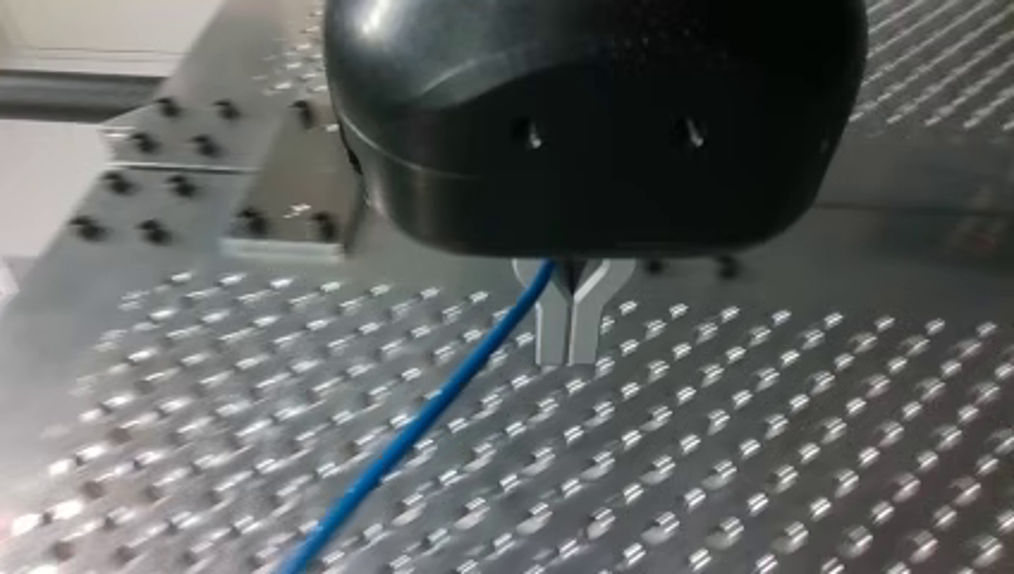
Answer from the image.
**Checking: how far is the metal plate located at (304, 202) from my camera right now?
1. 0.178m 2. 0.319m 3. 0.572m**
2.

